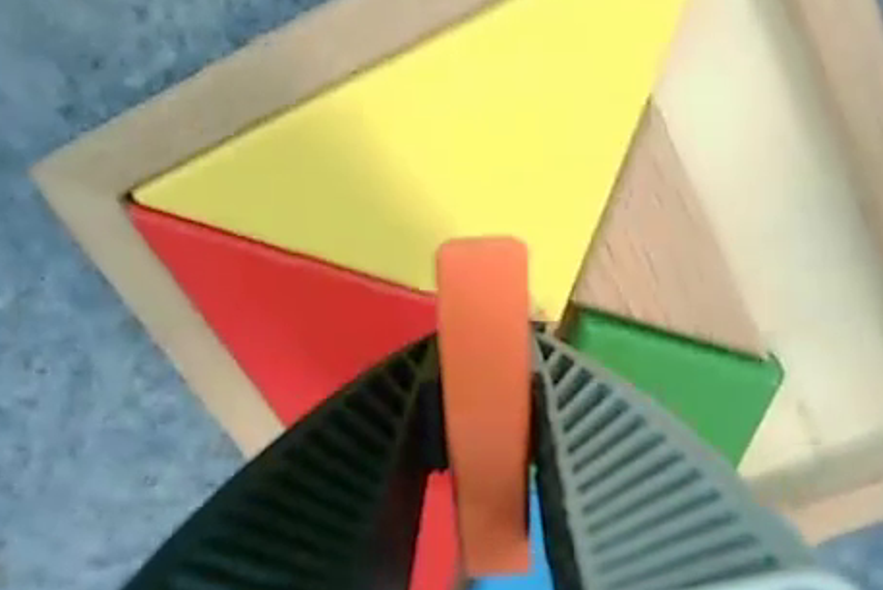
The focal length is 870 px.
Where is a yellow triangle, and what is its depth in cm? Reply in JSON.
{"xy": [493, 130], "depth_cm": 12.5}
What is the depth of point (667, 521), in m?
0.088
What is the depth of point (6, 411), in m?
0.158
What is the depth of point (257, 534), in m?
0.088
